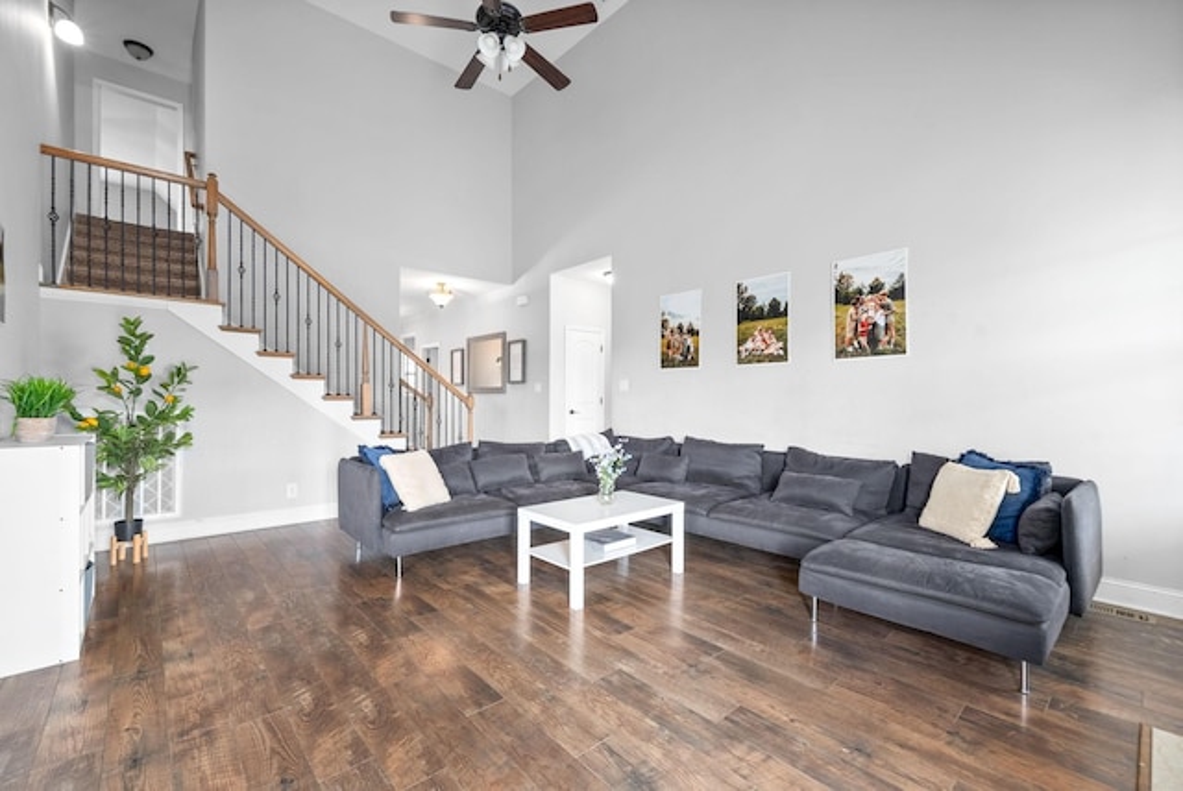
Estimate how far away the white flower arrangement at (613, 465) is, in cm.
361.9
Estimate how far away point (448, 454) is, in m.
4.438
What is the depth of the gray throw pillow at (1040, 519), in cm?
275.2
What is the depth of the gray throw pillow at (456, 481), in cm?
427.7
